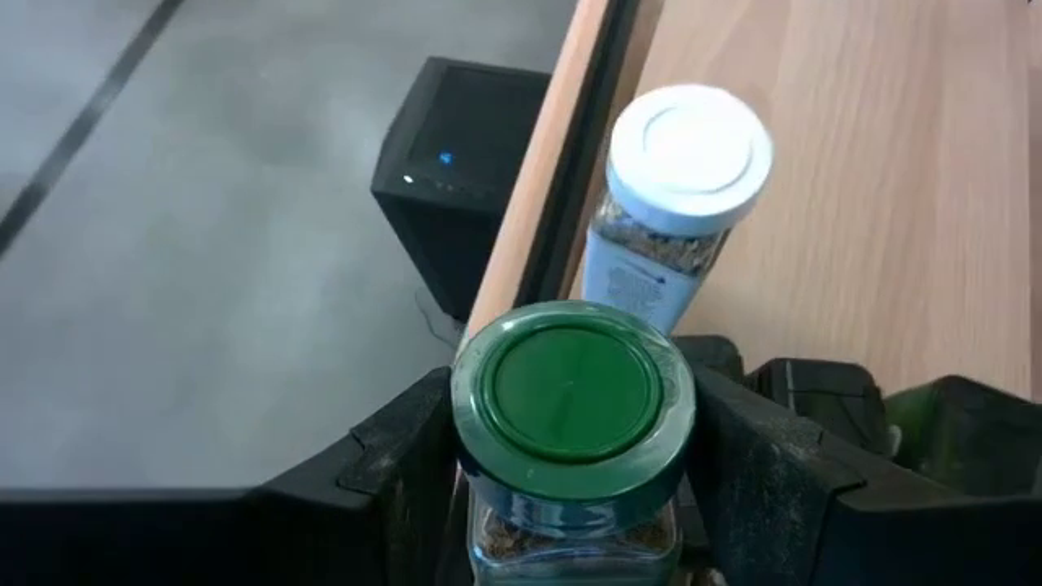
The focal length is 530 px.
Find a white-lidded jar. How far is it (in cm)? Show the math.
Location: (692, 148)
Endpoints: (607, 174), (730, 227)
Apparent size = sqrt((730 - 607)**2 + (227 - 174)**2) = 134 px
Real size ~ 3.6 cm
Distance from the camera = focal length * real size / apparent size = 530 * 3.6 / 134 = 14.2 cm
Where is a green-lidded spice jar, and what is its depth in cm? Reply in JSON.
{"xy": [573, 383], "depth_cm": 8.7}
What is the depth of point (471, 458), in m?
0.083
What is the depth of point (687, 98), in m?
0.150
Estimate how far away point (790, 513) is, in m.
0.065
